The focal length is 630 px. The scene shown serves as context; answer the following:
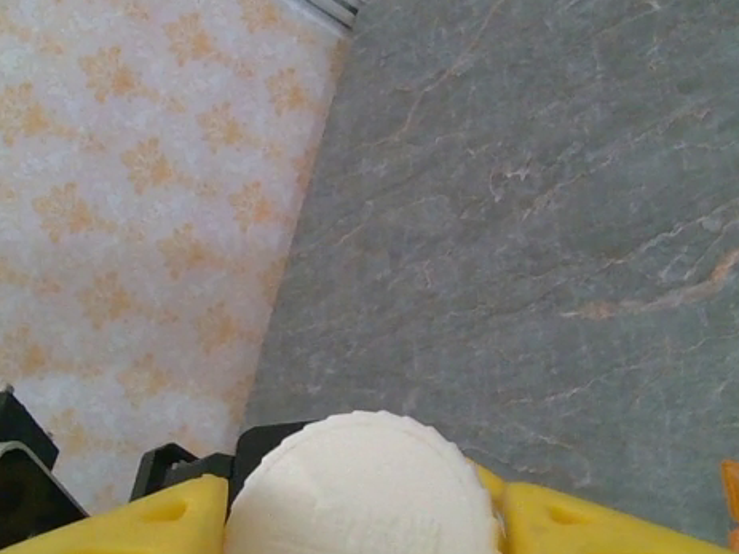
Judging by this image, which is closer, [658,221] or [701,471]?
[701,471]

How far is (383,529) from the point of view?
8.1cm

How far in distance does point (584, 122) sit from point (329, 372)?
30.3 centimetres

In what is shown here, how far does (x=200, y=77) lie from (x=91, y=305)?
0.866ft

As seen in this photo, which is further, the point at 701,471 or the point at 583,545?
the point at 701,471

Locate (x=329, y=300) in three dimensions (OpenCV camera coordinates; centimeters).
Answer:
(-3.8, 2.3, 60.0)

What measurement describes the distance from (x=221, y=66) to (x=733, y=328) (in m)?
0.56

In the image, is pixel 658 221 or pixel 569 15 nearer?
pixel 658 221

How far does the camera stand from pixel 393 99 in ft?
2.00

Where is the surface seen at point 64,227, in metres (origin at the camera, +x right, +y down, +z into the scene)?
(-0.294, -0.048, 0.598)

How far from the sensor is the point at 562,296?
0.40 m

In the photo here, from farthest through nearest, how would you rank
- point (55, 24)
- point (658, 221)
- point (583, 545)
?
1. point (55, 24)
2. point (658, 221)
3. point (583, 545)

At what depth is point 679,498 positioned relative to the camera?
12.49 inches

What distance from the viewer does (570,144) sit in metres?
0.43

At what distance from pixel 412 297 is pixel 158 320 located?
0.986ft

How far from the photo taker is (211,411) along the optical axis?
2.317ft

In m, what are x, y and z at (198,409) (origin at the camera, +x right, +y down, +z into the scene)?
(-0.191, 0.148, 0.697)

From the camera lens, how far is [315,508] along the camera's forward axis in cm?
8.4

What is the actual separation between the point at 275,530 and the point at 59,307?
1.945 feet

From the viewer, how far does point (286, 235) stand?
2.443 ft

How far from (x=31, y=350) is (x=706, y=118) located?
0.59 metres

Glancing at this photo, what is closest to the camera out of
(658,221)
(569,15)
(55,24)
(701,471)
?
(701,471)

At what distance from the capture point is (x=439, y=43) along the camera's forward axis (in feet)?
1.90
